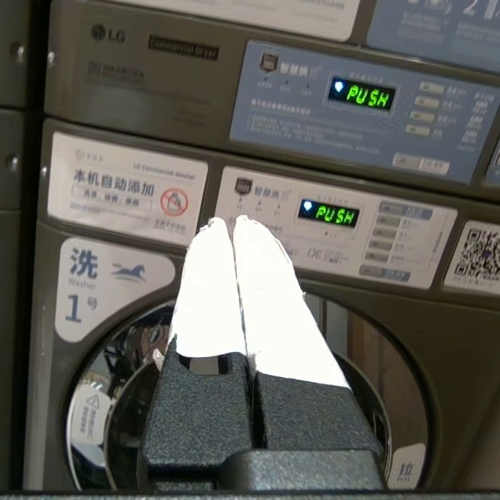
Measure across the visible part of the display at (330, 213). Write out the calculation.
Actual size: about 7.1 cm
Edge pixels: (299, 208), (358, 218)
Size in the image = sqrt((358 - 299)^2 + (218 - 208)^2) = 60 px
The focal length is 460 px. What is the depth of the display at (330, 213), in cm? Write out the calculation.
Distance from the camera = focal length * actual size / size in the image = 460 * 7.1 / 60 = 54.4 cm
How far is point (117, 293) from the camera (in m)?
0.590
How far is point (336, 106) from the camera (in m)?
0.491
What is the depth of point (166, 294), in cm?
58.2
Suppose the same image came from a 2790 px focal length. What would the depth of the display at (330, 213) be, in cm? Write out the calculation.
Distance from the camera = focal length * actual size / size in the image = 2790 * 7.1 / 60 = 330.1 cm
